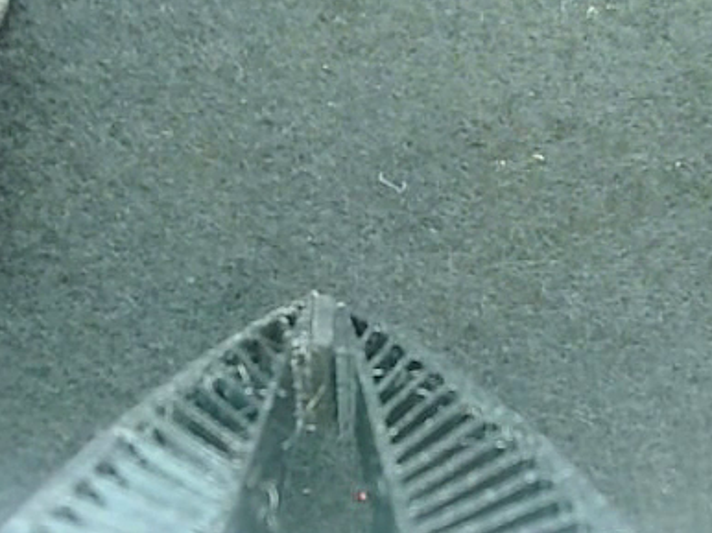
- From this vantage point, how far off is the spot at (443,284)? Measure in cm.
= 15.2
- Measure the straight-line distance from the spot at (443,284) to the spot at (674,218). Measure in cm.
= 4.3
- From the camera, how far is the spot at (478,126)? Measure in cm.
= 15.1
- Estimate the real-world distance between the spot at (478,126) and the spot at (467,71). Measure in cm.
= 1.0
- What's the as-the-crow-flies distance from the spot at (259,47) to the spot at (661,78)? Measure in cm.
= 7.3
